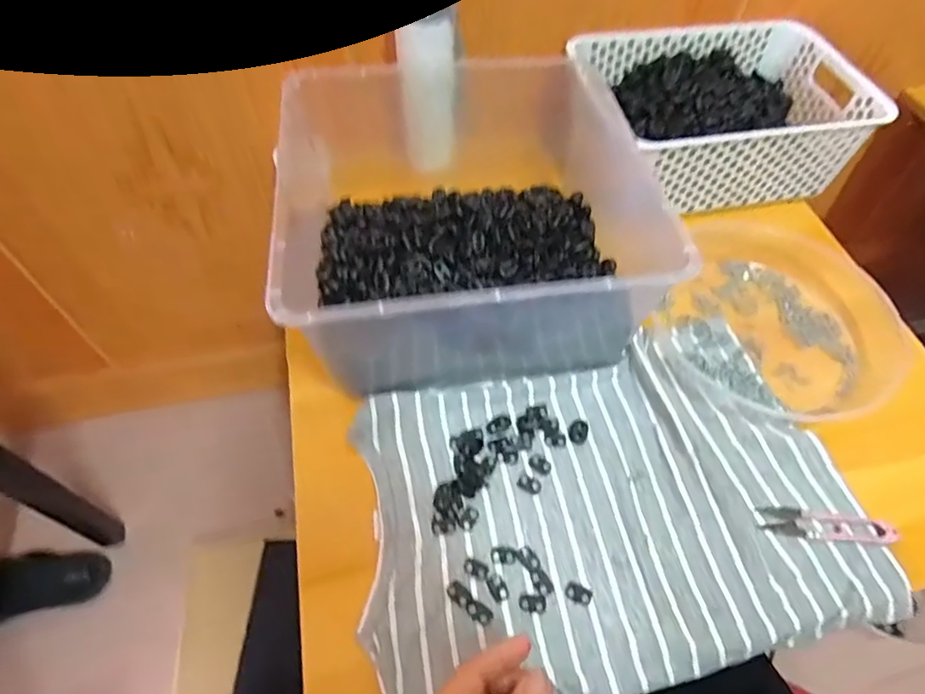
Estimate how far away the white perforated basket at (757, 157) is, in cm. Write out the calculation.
Edge pixels: (567, 43), (898, 112)
Actual size ≈ 38.8 cm
Size in the image = √((898 - 567)² + (112 - 43)²) = 338 px
Focal length ≈ 560 px
Depth = focal length · actual size / size in the image = 560 · 38.8 / 338 = 64.3 cm
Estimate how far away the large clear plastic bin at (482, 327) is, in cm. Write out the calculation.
Edge pixels: (266, 267), (700, 265)
Actual size ≈ 39.8 cm
Size in the image = √((700 - 266)² + (267 - 265)²) = 434 px
Depth = focal length · actual size / size in the image = 560 · 39.8 / 434 = 51.4 cm
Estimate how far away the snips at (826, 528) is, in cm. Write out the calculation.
Edge pixels: (760, 515), (898, 537)
Actual size ≈ 10.8 cm
Size in the image = √((898 - 760)² + (537 - 515)²) = 140 px
Depth = focal length · actual size / size in the image = 560 · 10.8 / 140 = 43.2 cm
